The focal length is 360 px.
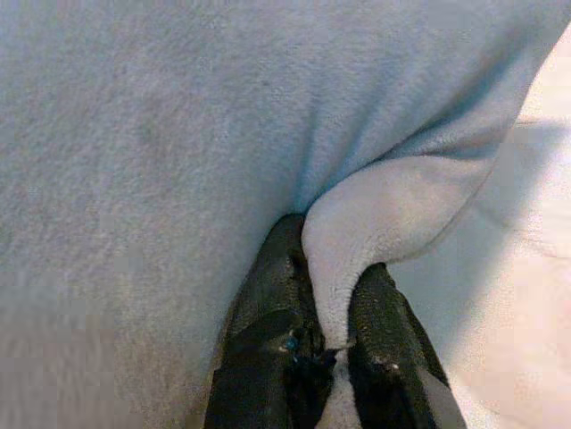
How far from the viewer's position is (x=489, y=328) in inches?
7.88

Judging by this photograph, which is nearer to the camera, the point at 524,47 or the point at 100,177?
the point at 100,177

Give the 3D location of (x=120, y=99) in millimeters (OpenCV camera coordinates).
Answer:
(-28, -19, 61)

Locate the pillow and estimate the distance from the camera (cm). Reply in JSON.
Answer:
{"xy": [375, 215], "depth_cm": 8.1}

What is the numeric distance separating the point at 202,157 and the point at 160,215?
13mm

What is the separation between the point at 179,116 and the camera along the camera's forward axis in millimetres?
64

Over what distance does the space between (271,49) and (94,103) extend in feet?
0.11

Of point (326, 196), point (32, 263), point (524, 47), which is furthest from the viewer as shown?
point (524, 47)

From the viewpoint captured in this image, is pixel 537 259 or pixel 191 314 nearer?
pixel 191 314

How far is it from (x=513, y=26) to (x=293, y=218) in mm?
81

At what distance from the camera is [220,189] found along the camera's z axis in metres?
0.07

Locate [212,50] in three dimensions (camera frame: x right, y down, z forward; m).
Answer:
(-0.013, -0.029, 0.066)

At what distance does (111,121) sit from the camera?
0.199ft

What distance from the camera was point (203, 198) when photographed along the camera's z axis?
67 mm

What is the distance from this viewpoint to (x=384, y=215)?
3.24 inches

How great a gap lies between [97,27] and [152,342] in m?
0.06

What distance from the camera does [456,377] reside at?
0.624ft

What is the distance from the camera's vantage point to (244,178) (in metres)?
0.07
